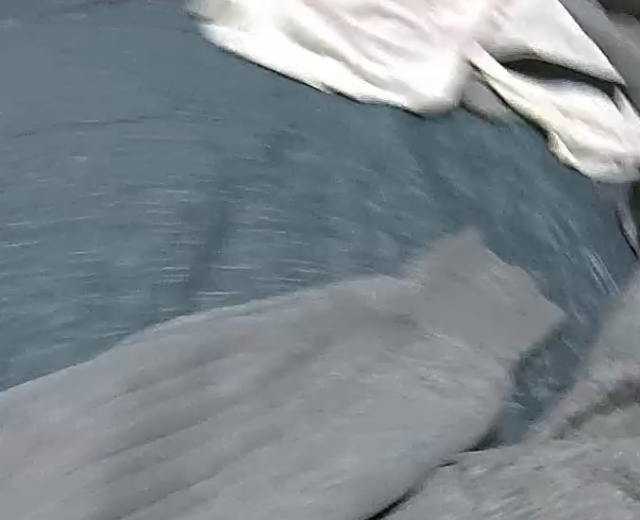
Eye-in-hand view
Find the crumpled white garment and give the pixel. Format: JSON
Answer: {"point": [375, 6]}
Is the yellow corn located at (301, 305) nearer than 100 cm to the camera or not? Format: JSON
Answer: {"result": null}
